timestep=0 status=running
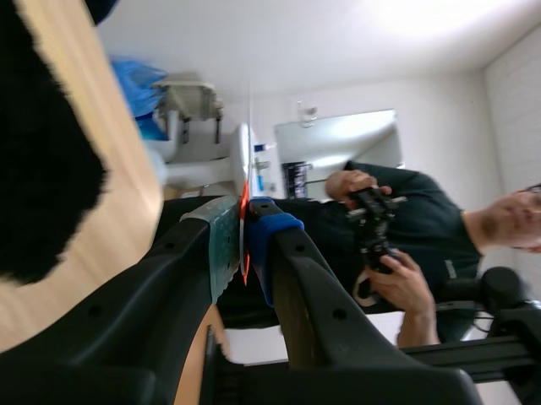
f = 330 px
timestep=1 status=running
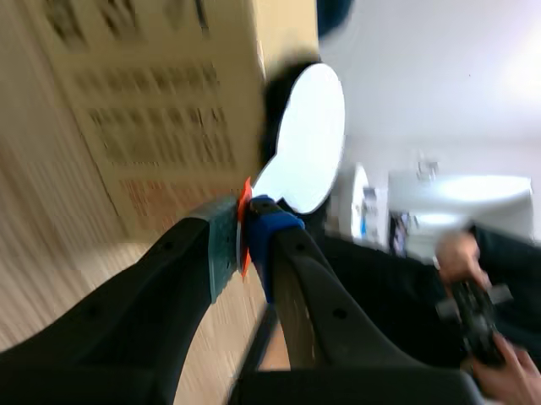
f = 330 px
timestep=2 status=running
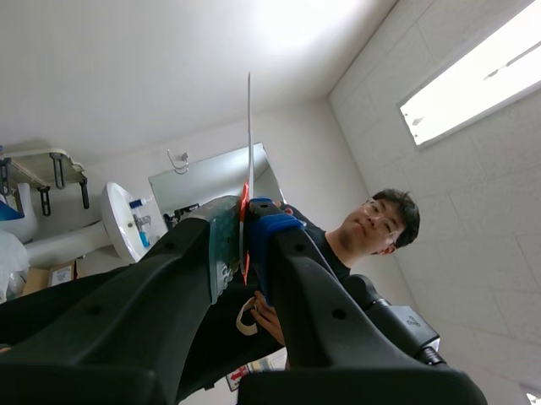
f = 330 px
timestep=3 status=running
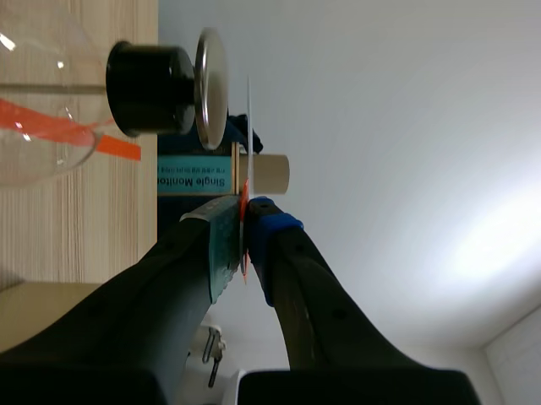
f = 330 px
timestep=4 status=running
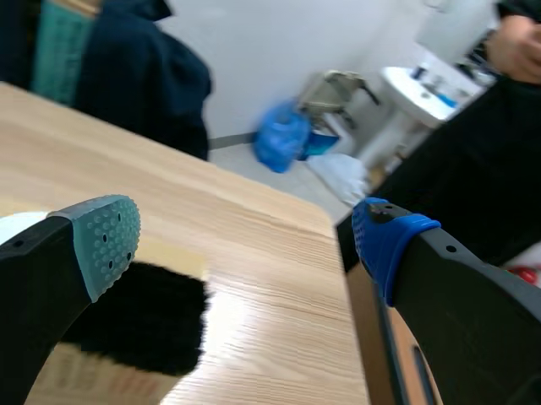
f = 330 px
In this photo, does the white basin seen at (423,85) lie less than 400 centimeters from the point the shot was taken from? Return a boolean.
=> true
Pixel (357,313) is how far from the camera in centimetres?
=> 54.9 centimeters
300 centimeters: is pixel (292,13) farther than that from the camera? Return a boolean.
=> false
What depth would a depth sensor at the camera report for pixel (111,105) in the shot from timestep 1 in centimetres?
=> 14.9 centimeters
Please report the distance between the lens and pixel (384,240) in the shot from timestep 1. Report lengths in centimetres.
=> 256.4 centimeters
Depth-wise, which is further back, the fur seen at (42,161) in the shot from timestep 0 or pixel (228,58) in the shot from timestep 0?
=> pixel (228,58) in the shot from timestep 0
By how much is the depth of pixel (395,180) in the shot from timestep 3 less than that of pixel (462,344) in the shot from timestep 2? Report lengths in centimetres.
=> 123.8 centimeters
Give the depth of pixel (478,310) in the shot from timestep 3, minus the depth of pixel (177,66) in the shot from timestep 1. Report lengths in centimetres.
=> 188.1 centimeters
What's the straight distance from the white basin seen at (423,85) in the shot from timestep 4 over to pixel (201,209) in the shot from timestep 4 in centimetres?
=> 230.2 centimeters
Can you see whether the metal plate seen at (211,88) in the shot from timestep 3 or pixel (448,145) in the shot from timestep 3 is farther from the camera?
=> pixel (448,145) in the shot from timestep 3
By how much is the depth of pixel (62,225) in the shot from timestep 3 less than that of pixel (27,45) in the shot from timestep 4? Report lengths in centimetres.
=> 20.9 centimeters
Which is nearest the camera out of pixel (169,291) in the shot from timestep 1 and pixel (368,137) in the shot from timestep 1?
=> pixel (169,291) in the shot from timestep 1
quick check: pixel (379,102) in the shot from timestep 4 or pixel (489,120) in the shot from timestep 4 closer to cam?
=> pixel (489,120) in the shot from timestep 4
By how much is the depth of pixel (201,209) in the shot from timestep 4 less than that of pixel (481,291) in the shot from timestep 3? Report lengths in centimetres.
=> 135.5 centimeters
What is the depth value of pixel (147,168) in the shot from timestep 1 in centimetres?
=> 16.4 centimeters
